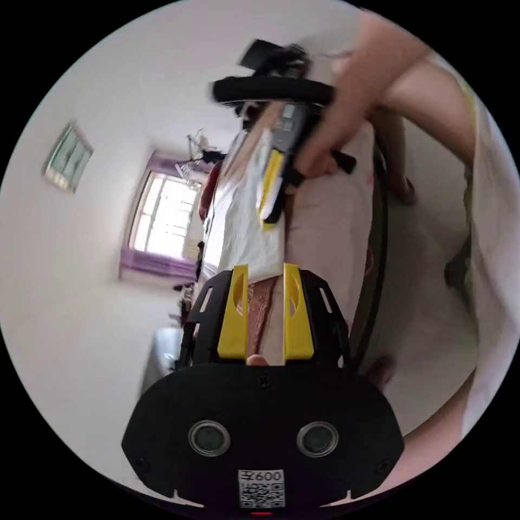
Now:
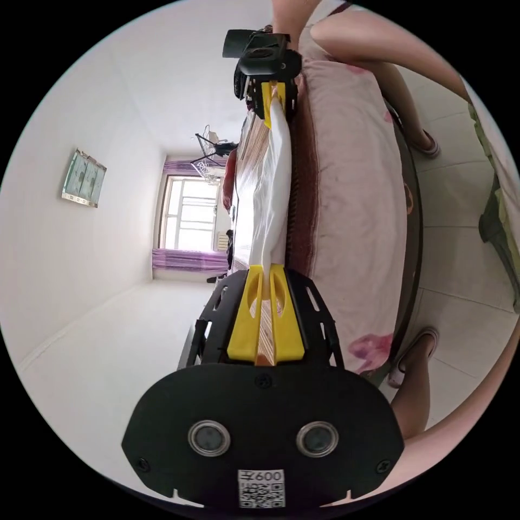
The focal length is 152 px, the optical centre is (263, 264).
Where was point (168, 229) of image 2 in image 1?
[140, 228]
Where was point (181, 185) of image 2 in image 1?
[161, 183]
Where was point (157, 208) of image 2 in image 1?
[133, 203]
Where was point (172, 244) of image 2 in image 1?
[142, 245]
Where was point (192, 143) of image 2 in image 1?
[181, 143]
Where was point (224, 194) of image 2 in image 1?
[201, 204]
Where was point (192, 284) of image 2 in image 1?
[158, 290]
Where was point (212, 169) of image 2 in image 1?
[195, 174]
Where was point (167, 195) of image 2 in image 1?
[145, 192]
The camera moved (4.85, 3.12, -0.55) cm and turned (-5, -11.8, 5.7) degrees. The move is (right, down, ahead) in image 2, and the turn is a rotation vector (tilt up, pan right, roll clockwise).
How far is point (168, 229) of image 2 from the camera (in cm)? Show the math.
Match in image 1: (140, 228)
Lens distortion: too large to triangulate
Depth by eye ≈ 507.5 cm
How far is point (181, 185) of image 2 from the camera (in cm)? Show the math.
Match in image 1: (161, 183)
Lens distortion: too large to triangulate
Depth by eye ≈ 489.2 cm
